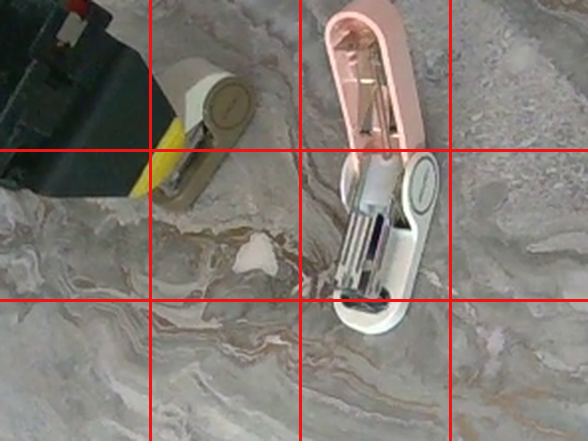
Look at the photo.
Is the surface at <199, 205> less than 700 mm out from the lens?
Yep
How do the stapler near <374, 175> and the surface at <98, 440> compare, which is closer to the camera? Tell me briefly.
The stapler near <374, 175>.
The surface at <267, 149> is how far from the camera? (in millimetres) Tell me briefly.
Depth: 333 mm.
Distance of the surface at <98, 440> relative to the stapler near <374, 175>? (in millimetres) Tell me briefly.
That's roughly 163 mm.
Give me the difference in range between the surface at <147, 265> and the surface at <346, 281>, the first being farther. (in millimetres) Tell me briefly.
The surface at <147, 265> is 68 mm farther back.
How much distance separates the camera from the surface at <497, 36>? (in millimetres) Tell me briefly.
294 mm, roughly.
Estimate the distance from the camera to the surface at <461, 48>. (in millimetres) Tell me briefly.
That's 301 mm.
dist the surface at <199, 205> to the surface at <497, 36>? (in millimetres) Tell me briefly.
Around 143 mm, point to point.
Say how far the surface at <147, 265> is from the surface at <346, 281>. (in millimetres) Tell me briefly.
It's about 108 mm.
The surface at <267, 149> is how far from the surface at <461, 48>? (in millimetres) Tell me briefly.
approx 91 mm
